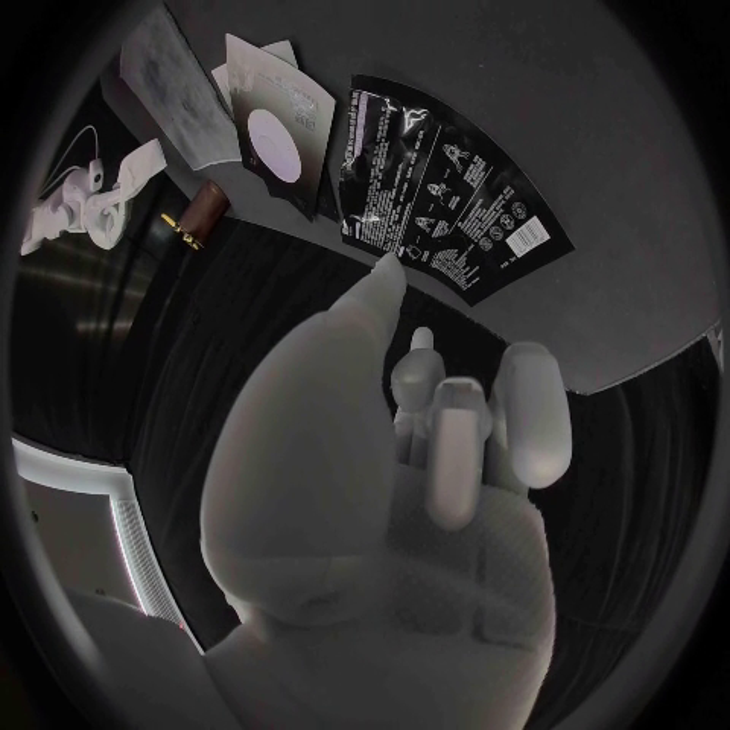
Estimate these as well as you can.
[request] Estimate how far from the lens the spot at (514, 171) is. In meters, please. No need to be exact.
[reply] Estimated at 0.08 m.
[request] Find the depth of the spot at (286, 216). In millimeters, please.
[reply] It's 296 mm away.
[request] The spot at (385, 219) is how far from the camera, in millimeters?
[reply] It's 167 mm away.
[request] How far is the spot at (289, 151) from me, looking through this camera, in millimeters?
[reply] Close to 162 mm.
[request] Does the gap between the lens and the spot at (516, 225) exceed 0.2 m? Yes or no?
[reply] No
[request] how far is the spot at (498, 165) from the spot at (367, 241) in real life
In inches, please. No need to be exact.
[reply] 5 in or so.
